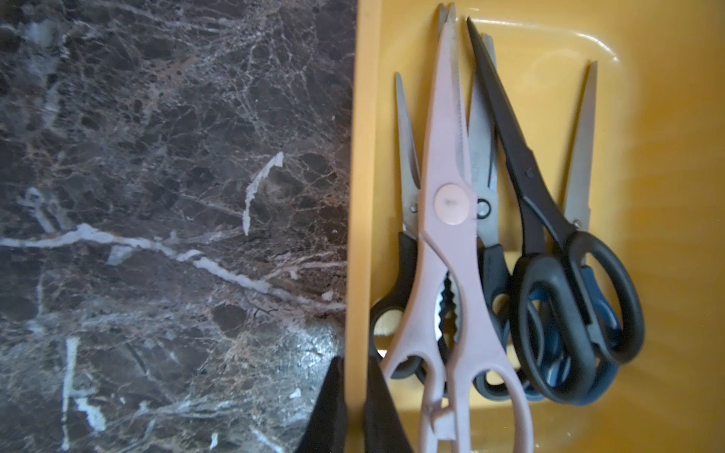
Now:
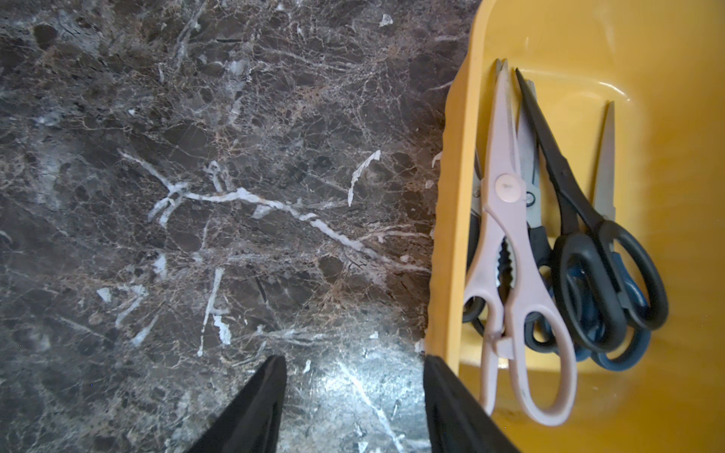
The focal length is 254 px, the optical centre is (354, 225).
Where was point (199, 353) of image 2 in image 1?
[65, 447]
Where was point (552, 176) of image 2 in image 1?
[513, 177]
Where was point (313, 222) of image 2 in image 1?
[197, 262]
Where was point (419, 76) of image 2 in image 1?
[331, 35]
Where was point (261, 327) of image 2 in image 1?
[144, 404]
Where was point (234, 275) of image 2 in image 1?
[95, 343]
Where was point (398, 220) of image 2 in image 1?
[315, 247]
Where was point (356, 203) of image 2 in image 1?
[255, 230]
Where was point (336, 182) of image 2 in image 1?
[223, 203]
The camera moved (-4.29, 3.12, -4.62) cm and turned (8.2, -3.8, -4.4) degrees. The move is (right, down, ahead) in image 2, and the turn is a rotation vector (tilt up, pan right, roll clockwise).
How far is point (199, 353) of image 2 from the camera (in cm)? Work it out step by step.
In image 1: (65, 447)
Lens distortion: small, but non-square pixels can throw off triangulation
Depth ≈ 16.7 cm
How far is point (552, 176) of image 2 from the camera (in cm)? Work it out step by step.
In image 1: (513, 177)
Lens distortion: small
Without the rotation = (513, 177) rotated by (-8.2, 3.8, 4.4) degrees = (537, 226)
Shift in y = 226 - 176 = 50 px
Pixels from centre = 226 - 225 = 1 px
Depth = (focal length × move down - pixels from centre × move ahead) / shift = (254 × 3.12 - 1 × (-4.62)) / 50 = (792.48 - (-4.62)) / 50 = 797.1 / 50 = 15.9 cm
